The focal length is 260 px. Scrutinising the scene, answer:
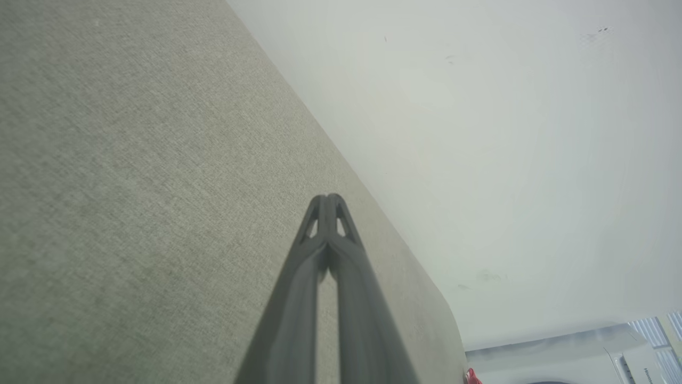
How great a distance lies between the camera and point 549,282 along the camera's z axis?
86.1 cm

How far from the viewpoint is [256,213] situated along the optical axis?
0.728 feet

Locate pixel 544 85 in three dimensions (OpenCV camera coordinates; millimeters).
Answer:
(431, -209, 532)

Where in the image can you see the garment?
(471, 376)

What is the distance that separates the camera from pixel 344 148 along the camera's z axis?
2.219 feet

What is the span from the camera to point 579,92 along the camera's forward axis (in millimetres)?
529

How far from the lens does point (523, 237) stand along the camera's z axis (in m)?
0.765

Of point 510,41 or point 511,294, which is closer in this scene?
point 510,41

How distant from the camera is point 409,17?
1.639ft

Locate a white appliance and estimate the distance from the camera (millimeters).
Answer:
(585,352), 949 millimeters

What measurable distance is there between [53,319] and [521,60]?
2.334 feet

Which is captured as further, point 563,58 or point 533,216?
point 533,216

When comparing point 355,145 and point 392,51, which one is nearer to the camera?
point 392,51

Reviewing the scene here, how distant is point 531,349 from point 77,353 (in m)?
1.466

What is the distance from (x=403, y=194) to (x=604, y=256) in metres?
0.666

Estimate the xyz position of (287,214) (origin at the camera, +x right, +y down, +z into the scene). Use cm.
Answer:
(-5.0, 2.9, 25.4)

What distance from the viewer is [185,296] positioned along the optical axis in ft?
0.505

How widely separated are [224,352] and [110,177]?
4.91 inches

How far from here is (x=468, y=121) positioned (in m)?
0.596
